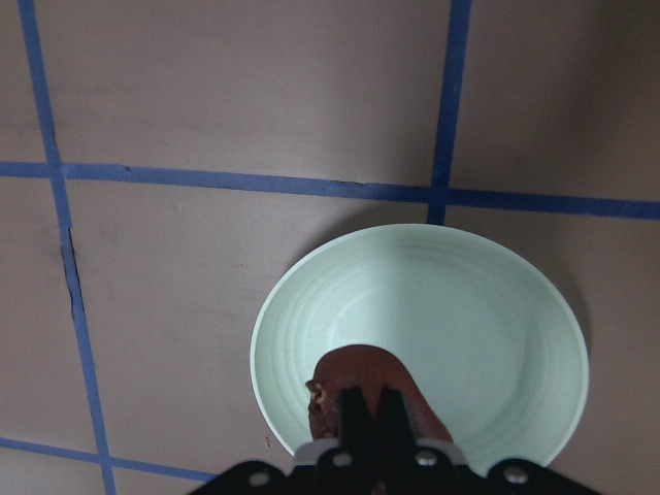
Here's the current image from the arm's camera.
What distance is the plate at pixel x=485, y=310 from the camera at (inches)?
11.3 in or so.
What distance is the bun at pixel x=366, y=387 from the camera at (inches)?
6.0 in or so.
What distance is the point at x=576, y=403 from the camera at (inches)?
10.8 in or so.
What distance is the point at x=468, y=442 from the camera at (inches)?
12.6 in or so.
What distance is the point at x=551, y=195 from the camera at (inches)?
10.3 in or so.
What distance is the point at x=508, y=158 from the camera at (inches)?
10.2 in or so.
